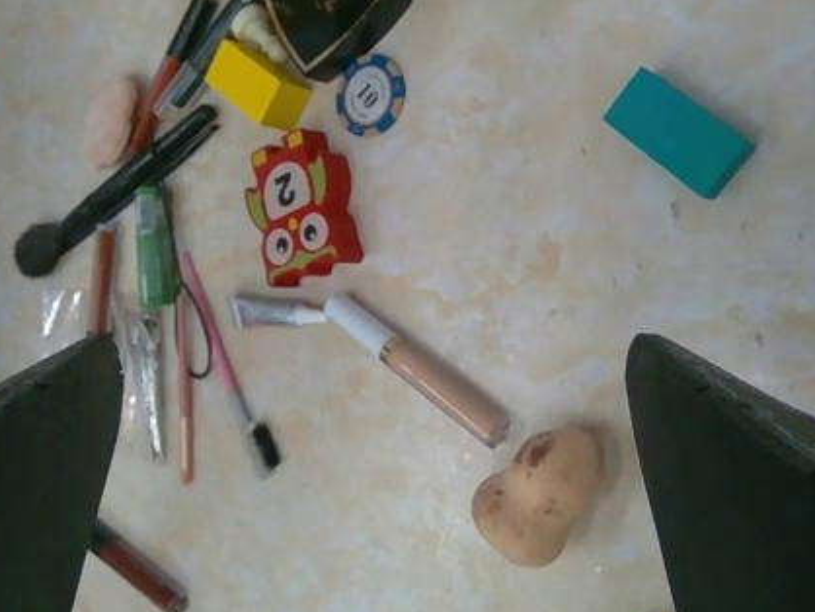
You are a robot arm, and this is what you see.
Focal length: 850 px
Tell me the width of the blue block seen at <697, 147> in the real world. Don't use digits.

one inch

